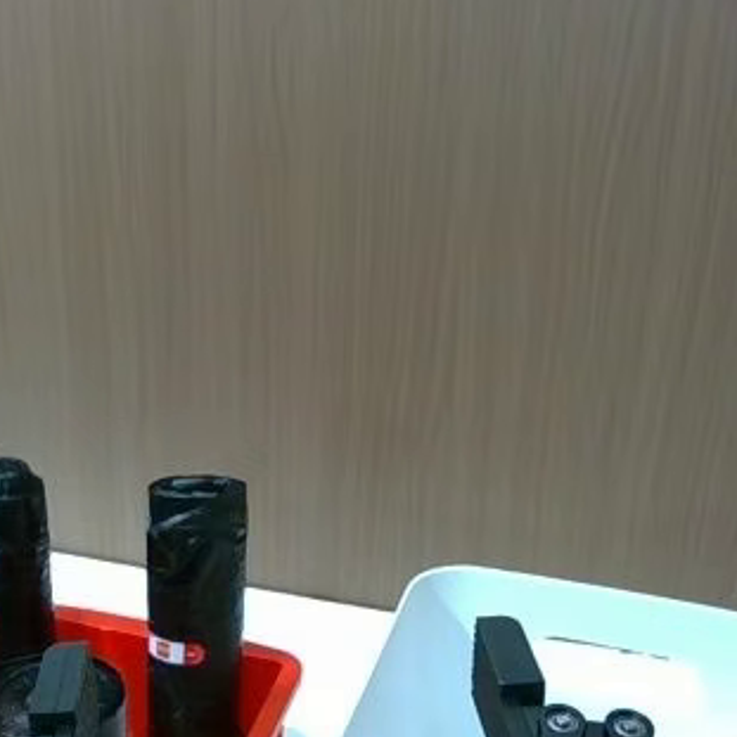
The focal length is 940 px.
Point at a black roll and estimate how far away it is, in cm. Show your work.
Position in the image: (197, 536)
Edge pixels: (150, 649), (240, 649)
Span in pixels = 240 − 150 = 90 px
Real span ≈ 4.1 cm
Depth = focal length × real span ÷ span in pixels = 940 × 4.1 ÷ 90 = 42.8 cm
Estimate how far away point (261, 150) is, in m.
0.564
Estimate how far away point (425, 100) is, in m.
0.525
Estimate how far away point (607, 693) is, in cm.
44.5
